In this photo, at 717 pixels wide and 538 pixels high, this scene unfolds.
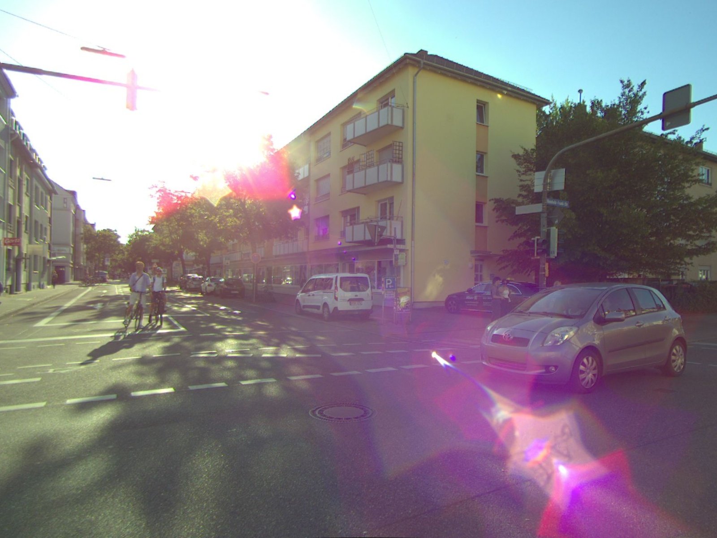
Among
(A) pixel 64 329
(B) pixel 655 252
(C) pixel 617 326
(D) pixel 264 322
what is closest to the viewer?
(C) pixel 617 326

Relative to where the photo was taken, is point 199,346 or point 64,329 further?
point 64,329

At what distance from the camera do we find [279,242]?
1522 inches

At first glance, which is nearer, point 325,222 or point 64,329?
point 64,329

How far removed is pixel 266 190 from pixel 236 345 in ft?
55.3

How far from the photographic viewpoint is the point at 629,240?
18.0 metres

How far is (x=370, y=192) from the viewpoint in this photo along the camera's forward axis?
2525 centimetres

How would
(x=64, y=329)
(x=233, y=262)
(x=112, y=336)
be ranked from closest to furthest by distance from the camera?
(x=112, y=336) → (x=64, y=329) → (x=233, y=262)

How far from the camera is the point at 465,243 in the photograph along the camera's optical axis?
2415cm

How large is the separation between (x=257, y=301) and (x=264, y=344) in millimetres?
14717

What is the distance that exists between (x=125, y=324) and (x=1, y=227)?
20949mm

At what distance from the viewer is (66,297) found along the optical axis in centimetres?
2500

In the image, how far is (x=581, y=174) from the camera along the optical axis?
70.7ft

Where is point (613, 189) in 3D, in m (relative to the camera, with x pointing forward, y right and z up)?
(19.65, 11.49, 3.44)

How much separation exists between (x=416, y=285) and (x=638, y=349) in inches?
625

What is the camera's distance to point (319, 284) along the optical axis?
1749cm

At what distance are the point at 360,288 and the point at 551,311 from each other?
34.6ft

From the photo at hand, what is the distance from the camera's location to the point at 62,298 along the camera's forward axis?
23.7m

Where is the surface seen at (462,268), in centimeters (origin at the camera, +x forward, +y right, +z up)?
(2401, 570, 0)

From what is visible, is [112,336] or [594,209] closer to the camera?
[112,336]

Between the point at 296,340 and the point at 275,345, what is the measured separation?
2.66 feet

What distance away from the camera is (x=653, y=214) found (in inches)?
723

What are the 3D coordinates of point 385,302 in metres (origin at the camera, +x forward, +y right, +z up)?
(22.80, 1.41, -1.67)
